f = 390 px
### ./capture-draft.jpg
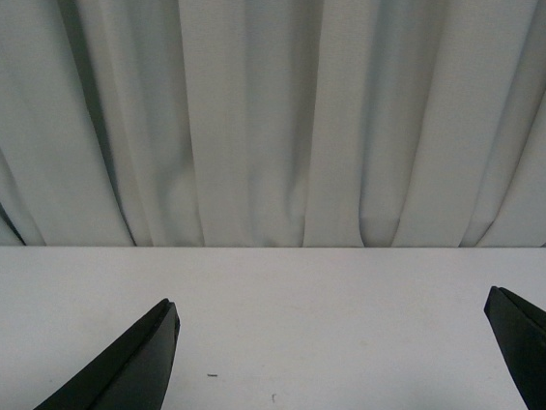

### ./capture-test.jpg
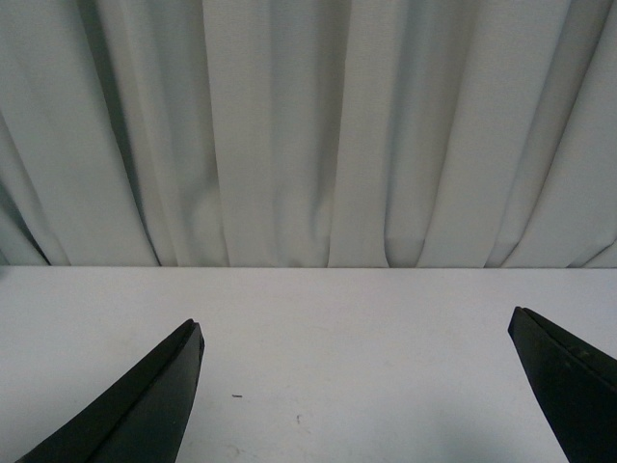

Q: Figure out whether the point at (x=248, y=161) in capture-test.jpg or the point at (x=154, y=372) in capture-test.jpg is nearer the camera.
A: The point at (x=154, y=372) in capture-test.jpg is closer to the camera.
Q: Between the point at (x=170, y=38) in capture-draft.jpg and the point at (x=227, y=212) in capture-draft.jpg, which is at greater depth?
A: It's the point at (x=227, y=212) in capture-draft.jpg.
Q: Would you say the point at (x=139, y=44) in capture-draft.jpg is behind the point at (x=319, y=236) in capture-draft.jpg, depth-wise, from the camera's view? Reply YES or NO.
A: NO.
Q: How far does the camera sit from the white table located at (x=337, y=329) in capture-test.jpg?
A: Around 45.9 cm.
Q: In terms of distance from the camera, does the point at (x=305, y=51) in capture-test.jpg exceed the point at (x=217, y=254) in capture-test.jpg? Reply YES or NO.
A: NO.
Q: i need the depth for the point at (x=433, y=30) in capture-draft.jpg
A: About 39.3 cm from the camera.
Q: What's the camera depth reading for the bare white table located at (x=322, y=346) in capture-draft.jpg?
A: I'd estimate 40.7 cm.
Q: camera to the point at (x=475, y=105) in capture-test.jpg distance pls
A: The depth is 39.3 cm.
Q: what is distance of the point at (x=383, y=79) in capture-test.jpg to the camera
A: About 36.8 cm from the camera.
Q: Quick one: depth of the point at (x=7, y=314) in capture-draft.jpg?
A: I'd say 45.9 cm.
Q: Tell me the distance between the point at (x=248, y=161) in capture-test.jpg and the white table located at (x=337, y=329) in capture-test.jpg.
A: That's roughly 22.3 cm.
